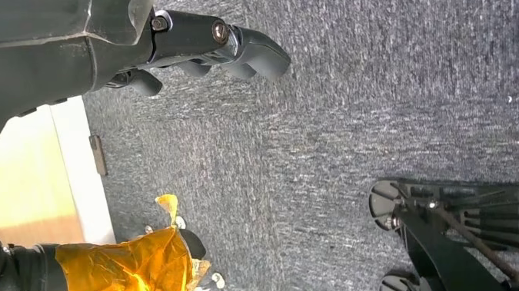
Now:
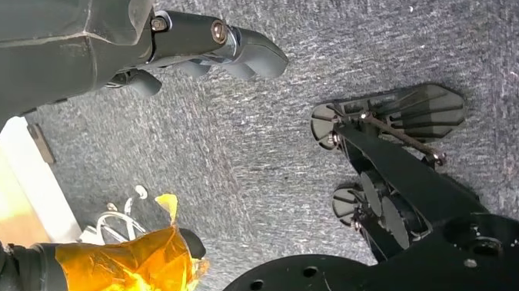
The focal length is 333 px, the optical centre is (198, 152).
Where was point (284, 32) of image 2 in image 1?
[356, 98]
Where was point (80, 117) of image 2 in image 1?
[137, 139]
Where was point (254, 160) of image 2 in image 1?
[300, 220]
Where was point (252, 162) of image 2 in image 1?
[298, 222]
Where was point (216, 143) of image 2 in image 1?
[264, 193]
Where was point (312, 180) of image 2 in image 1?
[361, 256]
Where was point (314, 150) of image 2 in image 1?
[368, 225]
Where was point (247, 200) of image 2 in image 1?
[286, 260]
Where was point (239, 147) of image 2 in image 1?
[287, 203]
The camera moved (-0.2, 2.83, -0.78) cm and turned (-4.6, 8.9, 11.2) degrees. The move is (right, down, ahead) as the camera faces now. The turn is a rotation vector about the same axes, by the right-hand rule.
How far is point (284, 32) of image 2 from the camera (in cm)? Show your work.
Match in image 1: (356, 98)
Lens distortion: small
With the camera's turn undone = (356, 98) rotated by (4.6, -8.9, -11.2) degrees = (284, 50)
Parallax in y = 50 - 32 = 18 px
Pixels from centre = 50 - 152 = -102 px
Depth = (focal length * move down - pixels from centre * move ahead) / parallax = (333 * 2.83 - (-102) * (-0.78)) / 18 = (942.39 - 79.56) / 18 = 862.83 / 18 = 47.9 cm
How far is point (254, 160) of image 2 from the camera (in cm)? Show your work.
Match in image 1: (300, 220)
Lens distortion: small
With the camera's turn undone = (300, 220) rotated by (4.6, -8.9, -11.2) degrees = (253, 176)
Parallax in y = 176 - 160 = 16 px
Pixels from centre = 176 - 152 = 24 px
Depth = (focal length * move down - pixels from centre * move ahead) / parallax = (333 * 2.83 - 24 * (-0.78)) / 16 = (942.39 - (-18.72)) / 16 = 961.11 / 16 = 60.1 cm
